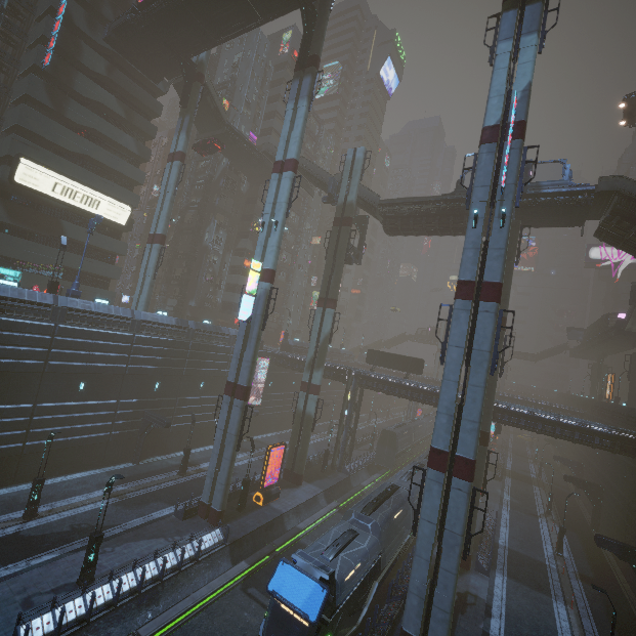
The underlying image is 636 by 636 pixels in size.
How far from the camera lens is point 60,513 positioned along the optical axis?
2200 cm

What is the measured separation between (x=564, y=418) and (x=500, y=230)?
20.8 metres

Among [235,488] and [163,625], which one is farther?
[235,488]

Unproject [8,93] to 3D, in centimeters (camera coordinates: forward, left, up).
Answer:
(3215, 3032, 2201)

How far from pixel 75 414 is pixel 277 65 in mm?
61019

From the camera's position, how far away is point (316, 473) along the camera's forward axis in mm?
37016

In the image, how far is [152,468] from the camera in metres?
30.7

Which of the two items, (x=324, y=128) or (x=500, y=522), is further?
(x=324, y=128)

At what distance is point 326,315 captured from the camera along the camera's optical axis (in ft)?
113

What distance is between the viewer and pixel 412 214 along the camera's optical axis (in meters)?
33.6

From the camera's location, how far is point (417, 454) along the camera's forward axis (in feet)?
187

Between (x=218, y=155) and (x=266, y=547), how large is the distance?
50.1 metres

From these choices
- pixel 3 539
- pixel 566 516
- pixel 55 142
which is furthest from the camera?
pixel 566 516

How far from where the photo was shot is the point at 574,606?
2261cm

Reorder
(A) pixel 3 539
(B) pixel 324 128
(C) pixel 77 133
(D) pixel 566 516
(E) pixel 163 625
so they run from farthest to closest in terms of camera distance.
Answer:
(B) pixel 324 128, (D) pixel 566 516, (C) pixel 77 133, (A) pixel 3 539, (E) pixel 163 625

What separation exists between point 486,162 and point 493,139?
4.30 ft

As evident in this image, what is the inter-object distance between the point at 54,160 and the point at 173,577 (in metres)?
37.8

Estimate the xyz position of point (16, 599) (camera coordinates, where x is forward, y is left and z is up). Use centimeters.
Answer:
(1542, 1398, -1309)

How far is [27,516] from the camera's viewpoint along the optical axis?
67.8 ft

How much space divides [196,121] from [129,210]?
14686mm

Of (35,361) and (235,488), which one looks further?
(235,488)

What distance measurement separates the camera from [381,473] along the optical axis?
42021 millimetres

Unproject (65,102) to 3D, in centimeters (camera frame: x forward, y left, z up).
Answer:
(3263, 2518, 2143)
